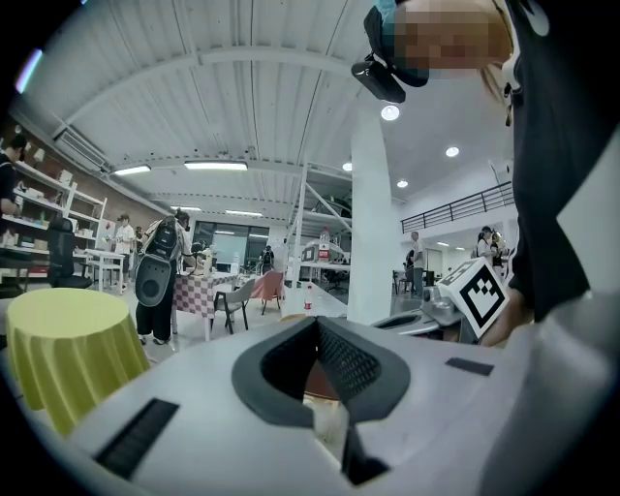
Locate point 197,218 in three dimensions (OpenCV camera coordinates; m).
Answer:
(-4.104, -0.951, 4.394)

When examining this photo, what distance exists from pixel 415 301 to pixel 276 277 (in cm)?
334.2

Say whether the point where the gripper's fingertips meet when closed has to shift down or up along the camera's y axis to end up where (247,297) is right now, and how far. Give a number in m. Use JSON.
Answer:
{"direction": "down", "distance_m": 0.582}

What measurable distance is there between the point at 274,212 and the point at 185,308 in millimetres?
3980

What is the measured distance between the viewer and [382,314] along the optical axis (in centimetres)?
97.7

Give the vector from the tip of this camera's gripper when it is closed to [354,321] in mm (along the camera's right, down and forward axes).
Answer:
(313, 536, 928)

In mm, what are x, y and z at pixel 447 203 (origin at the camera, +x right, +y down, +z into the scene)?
(5867, -1802, 4943)

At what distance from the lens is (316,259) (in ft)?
4.412

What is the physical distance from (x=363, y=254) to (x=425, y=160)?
611.1 centimetres

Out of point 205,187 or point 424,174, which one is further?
point 424,174

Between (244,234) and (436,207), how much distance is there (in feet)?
26.815

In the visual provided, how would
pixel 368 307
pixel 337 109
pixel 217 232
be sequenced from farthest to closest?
pixel 217 232 > pixel 337 109 > pixel 368 307

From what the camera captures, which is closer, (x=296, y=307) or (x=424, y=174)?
(x=296, y=307)

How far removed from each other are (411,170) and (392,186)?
1.463m

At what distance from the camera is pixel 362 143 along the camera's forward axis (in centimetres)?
114.2

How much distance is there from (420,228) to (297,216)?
7410 mm

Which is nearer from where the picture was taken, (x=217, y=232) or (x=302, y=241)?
(x=302, y=241)

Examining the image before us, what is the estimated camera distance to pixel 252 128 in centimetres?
175.3

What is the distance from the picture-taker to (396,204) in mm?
7511

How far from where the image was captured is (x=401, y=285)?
4549mm

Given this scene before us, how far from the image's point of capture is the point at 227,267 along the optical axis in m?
4.863

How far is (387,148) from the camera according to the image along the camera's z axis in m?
4.208

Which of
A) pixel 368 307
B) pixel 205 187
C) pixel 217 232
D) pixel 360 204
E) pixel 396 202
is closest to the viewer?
pixel 368 307

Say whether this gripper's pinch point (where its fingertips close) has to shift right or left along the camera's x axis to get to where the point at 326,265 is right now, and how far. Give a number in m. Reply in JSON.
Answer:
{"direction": "right", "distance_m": 0.111}

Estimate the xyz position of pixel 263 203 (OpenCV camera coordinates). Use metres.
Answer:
(-1.510, -1.286, 4.350)

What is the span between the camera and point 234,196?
4.009 metres

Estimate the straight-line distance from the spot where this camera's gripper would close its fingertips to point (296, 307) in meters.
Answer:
1.236
